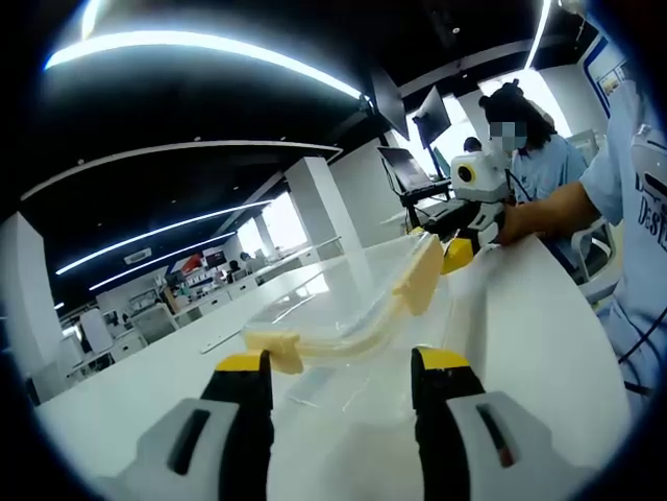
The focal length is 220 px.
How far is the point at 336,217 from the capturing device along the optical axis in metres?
4.60

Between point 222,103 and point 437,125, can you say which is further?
point 222,103

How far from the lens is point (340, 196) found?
488.0cm

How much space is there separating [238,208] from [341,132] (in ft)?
11.04

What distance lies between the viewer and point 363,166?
15.691ft

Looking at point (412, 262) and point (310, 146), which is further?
point (310, 146)

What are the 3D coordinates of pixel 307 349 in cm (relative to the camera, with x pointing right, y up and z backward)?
(-1.6, -5.0, -10.2)

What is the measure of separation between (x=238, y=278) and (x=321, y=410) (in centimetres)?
465.6

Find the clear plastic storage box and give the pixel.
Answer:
(354, 303)

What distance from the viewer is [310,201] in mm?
4623

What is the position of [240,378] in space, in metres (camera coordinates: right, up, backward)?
(-0.042, -0.055, -0.074)

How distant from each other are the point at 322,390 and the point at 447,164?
163.6 centimetres

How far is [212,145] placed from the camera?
2.46m

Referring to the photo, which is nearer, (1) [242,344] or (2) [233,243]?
(1) [242,344]

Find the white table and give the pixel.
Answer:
(543,334)

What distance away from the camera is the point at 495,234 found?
8.66 inches

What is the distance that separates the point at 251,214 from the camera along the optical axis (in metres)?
6.08

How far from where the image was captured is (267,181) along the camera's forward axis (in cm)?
500.5

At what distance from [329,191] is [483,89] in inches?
166.76
